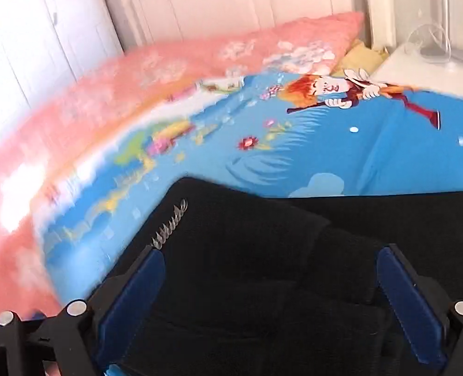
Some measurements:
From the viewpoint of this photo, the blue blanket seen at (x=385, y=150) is 0.32 metres away.
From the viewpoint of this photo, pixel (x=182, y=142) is 0.51 metres away.
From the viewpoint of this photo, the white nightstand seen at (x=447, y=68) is 0.49 metres away.
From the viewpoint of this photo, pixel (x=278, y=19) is 0.90 metres away.
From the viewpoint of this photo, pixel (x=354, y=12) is 0.68 metres away.
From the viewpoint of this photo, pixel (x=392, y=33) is 0.65 metres away.
